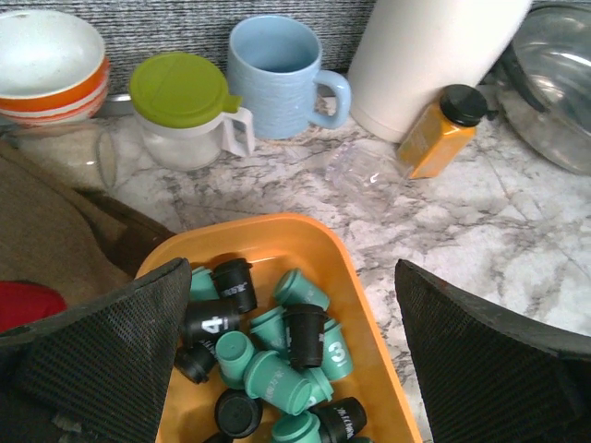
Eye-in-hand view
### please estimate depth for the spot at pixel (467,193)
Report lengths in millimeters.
422 mm.

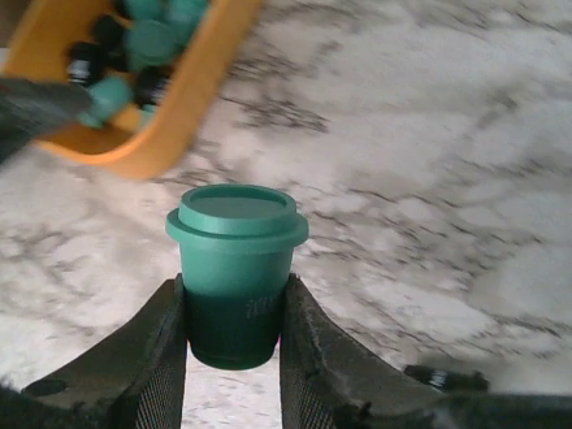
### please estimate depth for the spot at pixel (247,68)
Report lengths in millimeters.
401 mm.

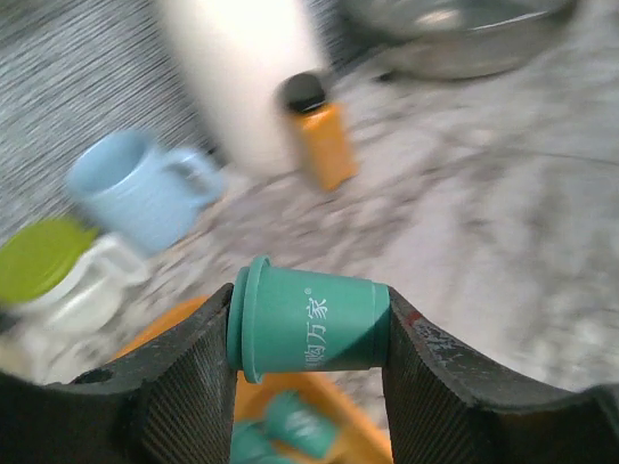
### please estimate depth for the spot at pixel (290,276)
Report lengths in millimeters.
129 mm.

